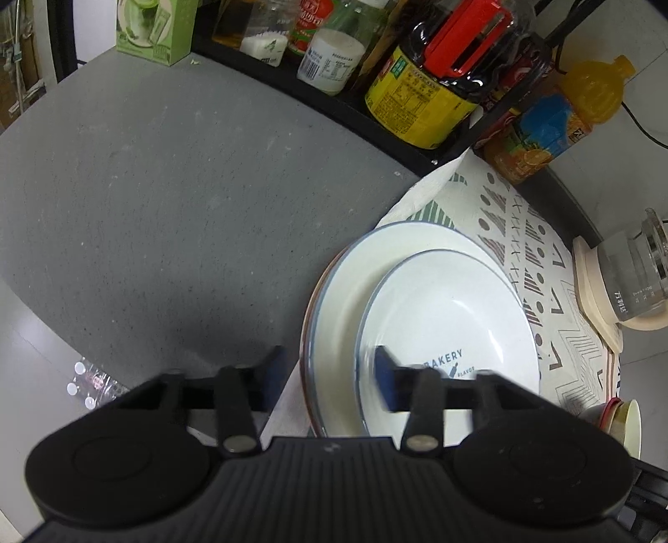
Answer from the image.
I'd like the distance from the camera to the spot at pixel (273, 197).
Options: 35.4 cm | 22.9 cm
=> 22.9 cm
Would the patterned cloth @ (538, 258) be more than 26 cm from the camera in this shot?
Options: No | Yes
=> Yes
Q: distance between the larger white plate @ (345, 300) and the patterned cloth @ (538, 258)?
Options: 55.7 cm | 19.8 cm | 33.2 cm
=> 33.2 cm
which is deeper the grey counter @ (145, 201) or the orange juice bottle @ (555, 121)
Options: the orange juice bottle | the grey counter
=> the orange juice bottle
Which of these two is further from the camera: the spot at pixel (198, 107), the spot at pixel (199, 374)?
Options: the spot at pixel (199, 374) | the spot at pixel (198, 107)
=> the spot at pixel (198, 107)
Can you tell how far the larger white plate @ (345, 300) is from the camera?
Options: 31.3 cm | 17.0 cm
=> 17.0 cm
